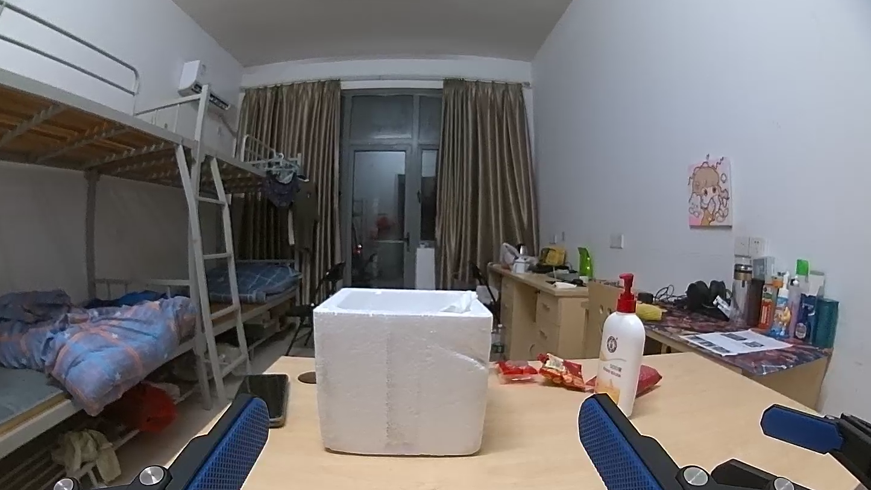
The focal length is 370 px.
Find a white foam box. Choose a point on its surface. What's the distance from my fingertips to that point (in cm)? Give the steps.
Where the fingertips would meet: at (421, 384), depth ≈ 13.1 cm
White foam box: at (401, 358), depth ≈ 35.9 cm
Forward = object depth − fingertip depth = 35.9 − 13.1 = 22.8 cm
Right of the fingertips ≈ -2.0 cm
Down from the fingertips ≈ 3.5 cm
Straight-line distance = √(forward² + right² + down²) = √(22.8² + (-2.0)² + 3.5²) = 23.2 cm
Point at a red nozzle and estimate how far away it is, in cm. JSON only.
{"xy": [625, 301], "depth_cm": 44.4}
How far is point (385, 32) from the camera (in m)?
3.14
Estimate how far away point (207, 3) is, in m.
2.17
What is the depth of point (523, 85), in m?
3.67
